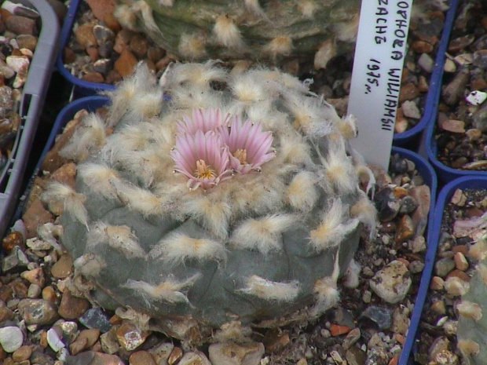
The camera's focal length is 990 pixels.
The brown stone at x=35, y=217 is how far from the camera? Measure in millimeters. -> 293
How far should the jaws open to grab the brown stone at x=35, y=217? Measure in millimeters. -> 11
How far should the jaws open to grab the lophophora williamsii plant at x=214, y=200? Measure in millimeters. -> 80
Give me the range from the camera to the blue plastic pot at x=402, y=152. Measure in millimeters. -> 304
